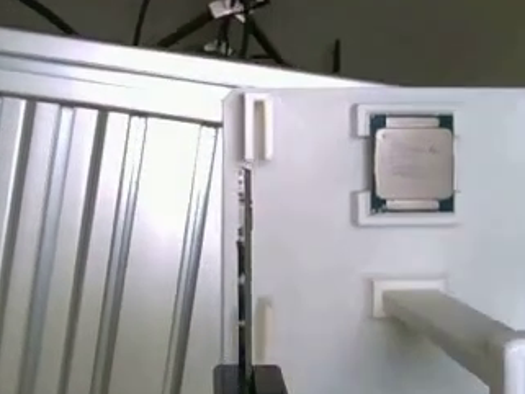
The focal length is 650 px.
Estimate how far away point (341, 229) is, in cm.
35.2
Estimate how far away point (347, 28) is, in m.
1.246
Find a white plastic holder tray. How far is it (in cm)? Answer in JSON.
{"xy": [390, 313], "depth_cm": 34.3}
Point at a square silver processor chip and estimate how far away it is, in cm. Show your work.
Position in the image: (411, 144)
Edge pixels: (412, 116), (412, 210)
Size in the image = 210 - 116 = 94 px
Real size ≈ 5.0 cm
Depth = focal length · real size / size in the image = 650 · 5.0 / 94 = 34.6 cm
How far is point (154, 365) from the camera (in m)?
0.354
